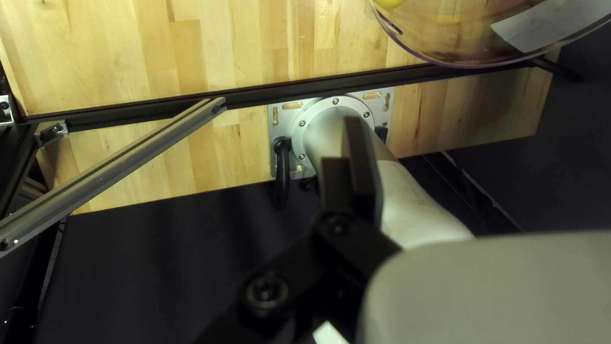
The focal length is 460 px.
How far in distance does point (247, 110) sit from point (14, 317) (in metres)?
0.50

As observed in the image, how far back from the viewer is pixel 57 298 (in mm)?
787

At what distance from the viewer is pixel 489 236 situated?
859 mm

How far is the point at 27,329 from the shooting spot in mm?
727

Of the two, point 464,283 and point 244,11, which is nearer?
point 464,283

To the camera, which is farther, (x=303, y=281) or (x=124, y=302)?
(x=124, y=302)

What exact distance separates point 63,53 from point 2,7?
72 millimetres

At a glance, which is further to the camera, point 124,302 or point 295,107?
point 124,302

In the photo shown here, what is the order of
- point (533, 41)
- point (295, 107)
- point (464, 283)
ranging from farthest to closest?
1. point (295, 107)
2. point (533, 41)
3. point (464, 283)

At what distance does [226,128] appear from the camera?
0.62m

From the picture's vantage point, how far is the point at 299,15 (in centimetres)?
56.6

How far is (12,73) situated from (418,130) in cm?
54.9

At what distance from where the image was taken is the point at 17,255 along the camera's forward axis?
83.2 centimetres

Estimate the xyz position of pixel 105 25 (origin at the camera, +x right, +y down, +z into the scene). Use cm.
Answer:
(-22.6, -16.5, 50.7)

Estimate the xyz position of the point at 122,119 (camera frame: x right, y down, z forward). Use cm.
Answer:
(-22.6, -6.5, 56.3)

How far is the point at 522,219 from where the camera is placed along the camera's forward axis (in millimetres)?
844

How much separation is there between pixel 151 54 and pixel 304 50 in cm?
19.0

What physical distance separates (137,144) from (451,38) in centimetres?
44.1

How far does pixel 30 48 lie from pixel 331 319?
527 millimetres

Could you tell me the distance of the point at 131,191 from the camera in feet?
2.08

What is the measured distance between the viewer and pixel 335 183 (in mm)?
123

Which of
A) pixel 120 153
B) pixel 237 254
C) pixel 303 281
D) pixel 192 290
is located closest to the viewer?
pixel 303 281

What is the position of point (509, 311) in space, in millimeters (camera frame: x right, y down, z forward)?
(29, 20, 68)
